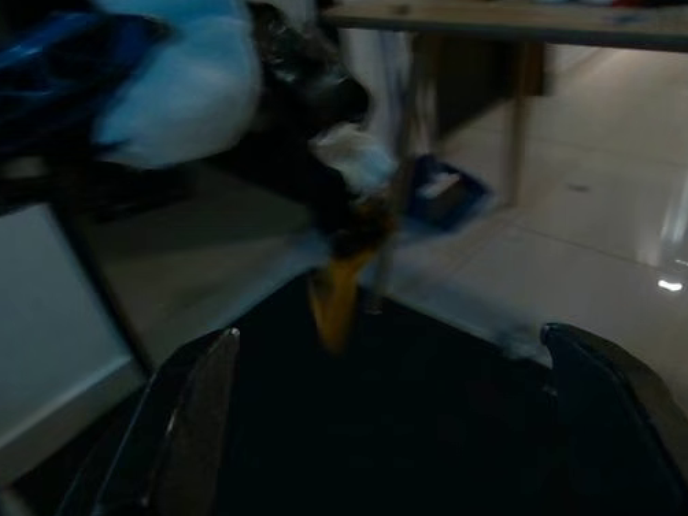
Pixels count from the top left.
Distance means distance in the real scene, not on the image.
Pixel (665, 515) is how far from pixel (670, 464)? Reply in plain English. About 6 millimetres, straight-line.
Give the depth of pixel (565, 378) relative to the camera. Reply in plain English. Roughly 101 millimetres.
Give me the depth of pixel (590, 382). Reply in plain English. Looks like 90 millimetres.
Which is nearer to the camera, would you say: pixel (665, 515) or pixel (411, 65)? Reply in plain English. Should be pixel (665, 515).
